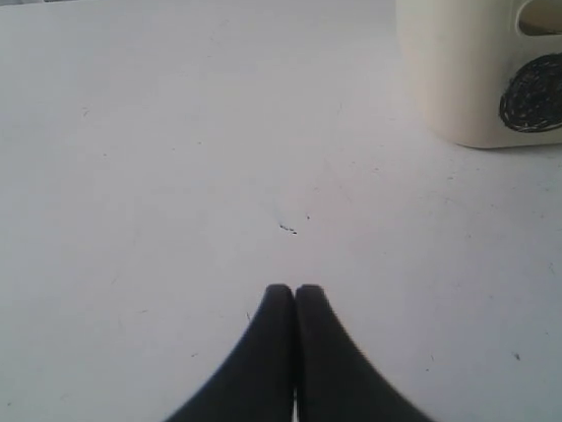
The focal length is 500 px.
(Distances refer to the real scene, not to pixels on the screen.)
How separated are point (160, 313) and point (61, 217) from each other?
127mm

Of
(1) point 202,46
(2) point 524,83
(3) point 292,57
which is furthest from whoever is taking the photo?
(1) point 202,46

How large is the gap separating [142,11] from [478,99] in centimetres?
47.2

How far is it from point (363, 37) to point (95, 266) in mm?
362

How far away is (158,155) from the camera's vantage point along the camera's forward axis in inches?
16.29

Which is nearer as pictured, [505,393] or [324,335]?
[324,335]

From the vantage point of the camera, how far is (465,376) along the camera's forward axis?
9.94 inches

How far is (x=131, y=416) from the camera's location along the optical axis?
25.5 centimetres

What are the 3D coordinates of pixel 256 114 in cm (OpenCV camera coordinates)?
(-2.2, -8.6, 44.2)

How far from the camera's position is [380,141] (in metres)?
0.396

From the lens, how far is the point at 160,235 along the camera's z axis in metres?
0.345

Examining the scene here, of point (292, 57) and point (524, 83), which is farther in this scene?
point (292, 57)

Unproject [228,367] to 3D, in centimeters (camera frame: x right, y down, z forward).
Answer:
(-0.9, 2.5, 8.3)

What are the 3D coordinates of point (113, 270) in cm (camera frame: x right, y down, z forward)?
(-10.8, 3.8, 32.7)

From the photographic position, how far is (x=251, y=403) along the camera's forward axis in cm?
7.2

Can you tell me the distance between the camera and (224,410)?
0.230ft

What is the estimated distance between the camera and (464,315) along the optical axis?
10.91 inches

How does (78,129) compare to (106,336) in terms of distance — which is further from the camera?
(78,129)

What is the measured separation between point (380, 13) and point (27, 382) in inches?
19.53

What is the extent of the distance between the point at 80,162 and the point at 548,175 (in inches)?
14.18

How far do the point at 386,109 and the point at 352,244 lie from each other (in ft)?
0.518

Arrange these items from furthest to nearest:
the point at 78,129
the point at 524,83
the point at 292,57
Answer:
the point at 292,57
the point at 78,129
the point at 524,83

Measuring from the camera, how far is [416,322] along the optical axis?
0.908 feet
